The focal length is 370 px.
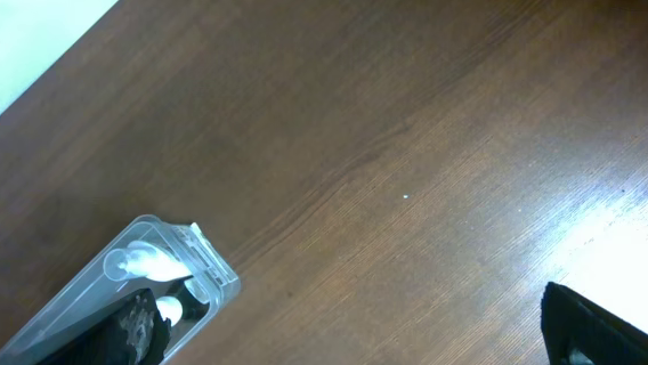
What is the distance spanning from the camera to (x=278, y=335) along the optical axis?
46.8 cm

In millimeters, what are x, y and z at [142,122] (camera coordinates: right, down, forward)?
(-253, -84, 520)

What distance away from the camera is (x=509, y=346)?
425mm

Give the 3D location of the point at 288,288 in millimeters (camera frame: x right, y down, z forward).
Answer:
(-45, 133, 470)

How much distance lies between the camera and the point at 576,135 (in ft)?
1.403

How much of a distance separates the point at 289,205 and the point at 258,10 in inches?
10.67

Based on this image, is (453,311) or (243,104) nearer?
(453,311)

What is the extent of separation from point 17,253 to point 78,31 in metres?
0.328

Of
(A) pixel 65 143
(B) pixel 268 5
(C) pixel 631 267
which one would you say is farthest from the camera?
(A) pixel 65 143

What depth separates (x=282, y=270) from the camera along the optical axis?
1.553 ft

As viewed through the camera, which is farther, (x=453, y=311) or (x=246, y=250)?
(x=246, y=250)

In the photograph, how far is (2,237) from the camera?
542 mm

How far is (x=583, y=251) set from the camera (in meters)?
0.418

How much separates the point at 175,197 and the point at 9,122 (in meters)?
0.290

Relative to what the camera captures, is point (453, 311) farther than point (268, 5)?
No

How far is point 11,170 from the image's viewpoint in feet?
1.797

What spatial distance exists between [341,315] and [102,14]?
54.0cm

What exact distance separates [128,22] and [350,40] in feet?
1.070

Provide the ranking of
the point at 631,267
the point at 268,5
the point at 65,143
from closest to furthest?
the point at 631,267, the point at 268,5, the point at 65,143

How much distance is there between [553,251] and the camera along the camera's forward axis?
423 millimetres

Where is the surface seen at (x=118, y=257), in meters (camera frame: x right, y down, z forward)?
(-0.195, 0.071, 0.357)

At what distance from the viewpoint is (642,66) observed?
0.421 meters

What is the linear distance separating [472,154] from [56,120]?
58.0cm
